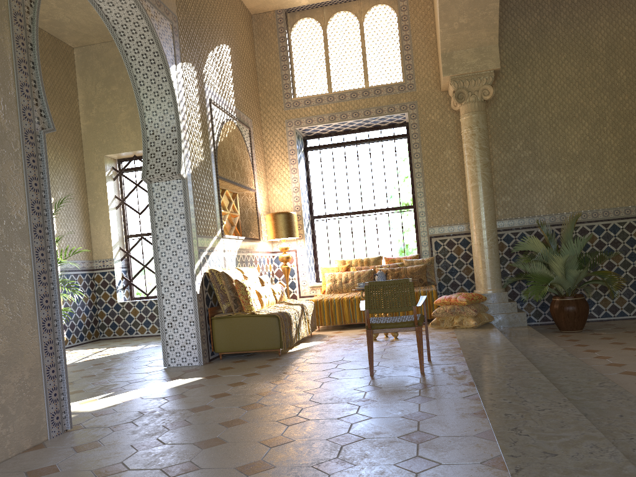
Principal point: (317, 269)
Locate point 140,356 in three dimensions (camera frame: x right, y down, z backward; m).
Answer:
(-3.52, 1.73, -10.88)

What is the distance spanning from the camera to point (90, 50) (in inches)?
584

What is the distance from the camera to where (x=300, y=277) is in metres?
13.9

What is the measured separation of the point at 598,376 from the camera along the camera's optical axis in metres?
6.73

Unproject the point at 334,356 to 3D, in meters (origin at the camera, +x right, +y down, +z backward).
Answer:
(0.26, 1.40, -8.79)

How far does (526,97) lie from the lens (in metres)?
12.8

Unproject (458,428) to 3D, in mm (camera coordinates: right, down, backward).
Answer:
(1181, 1335, -4617)

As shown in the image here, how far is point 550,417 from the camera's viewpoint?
4.69m

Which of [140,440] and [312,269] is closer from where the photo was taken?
[140,440]

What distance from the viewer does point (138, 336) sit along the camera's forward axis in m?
14.8

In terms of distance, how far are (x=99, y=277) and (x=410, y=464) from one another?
12.9 metres

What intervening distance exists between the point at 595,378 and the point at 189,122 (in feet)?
24.1

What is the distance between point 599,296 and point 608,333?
199cm

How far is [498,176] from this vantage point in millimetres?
12906

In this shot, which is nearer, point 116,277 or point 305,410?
point 305,410

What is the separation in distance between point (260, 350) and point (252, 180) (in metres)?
4.85

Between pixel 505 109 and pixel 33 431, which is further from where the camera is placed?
pixel 505 109

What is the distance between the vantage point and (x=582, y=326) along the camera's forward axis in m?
11.3

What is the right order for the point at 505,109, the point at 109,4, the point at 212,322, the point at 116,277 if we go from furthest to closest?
the point at 116,277 → the point at 505,109 → the point at 212,322 → the point at 109,4

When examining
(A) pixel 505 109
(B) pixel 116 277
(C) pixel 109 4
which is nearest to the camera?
(C) pixel 109 4

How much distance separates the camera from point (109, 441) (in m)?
5.17

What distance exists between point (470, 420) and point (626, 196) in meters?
9.89

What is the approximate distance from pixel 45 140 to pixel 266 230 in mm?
8021
